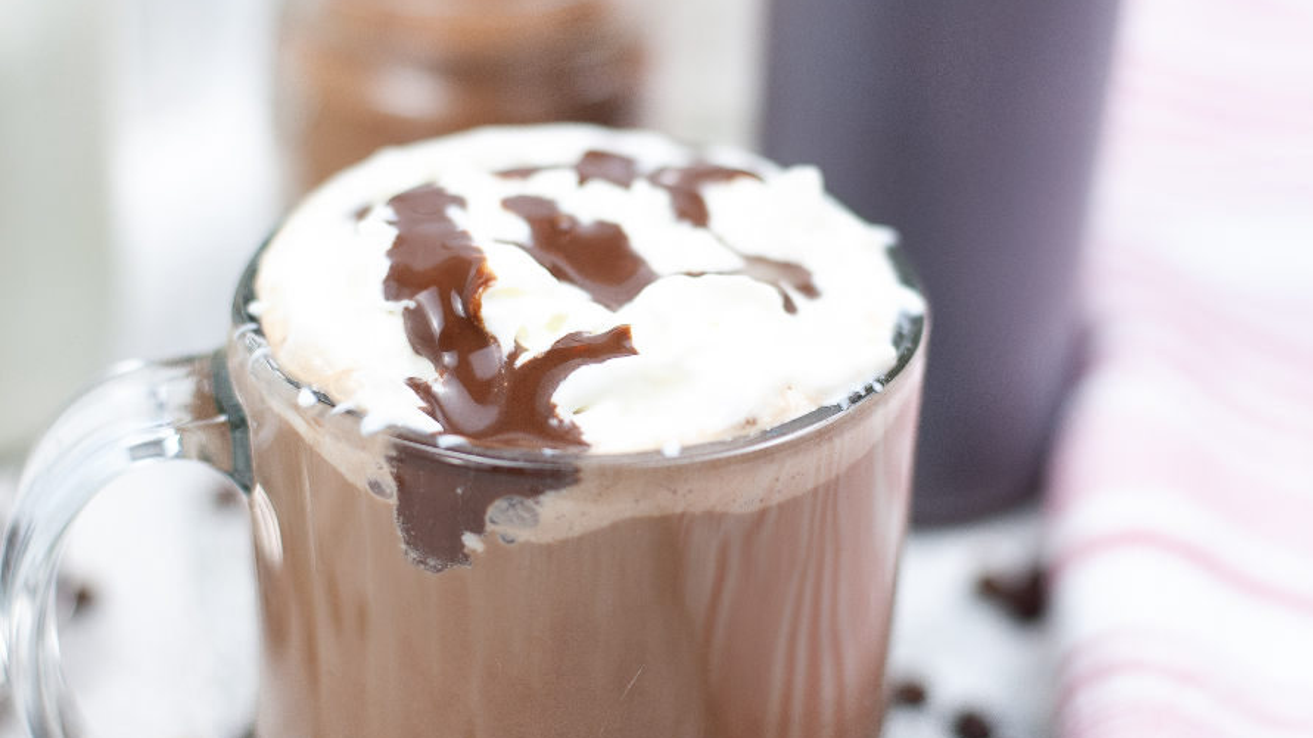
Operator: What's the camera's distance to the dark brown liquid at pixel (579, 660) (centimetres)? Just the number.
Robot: 27.7
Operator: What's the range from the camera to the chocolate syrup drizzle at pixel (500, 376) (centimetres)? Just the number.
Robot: 27.3
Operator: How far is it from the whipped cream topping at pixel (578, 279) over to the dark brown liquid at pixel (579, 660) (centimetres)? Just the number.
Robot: 4.8
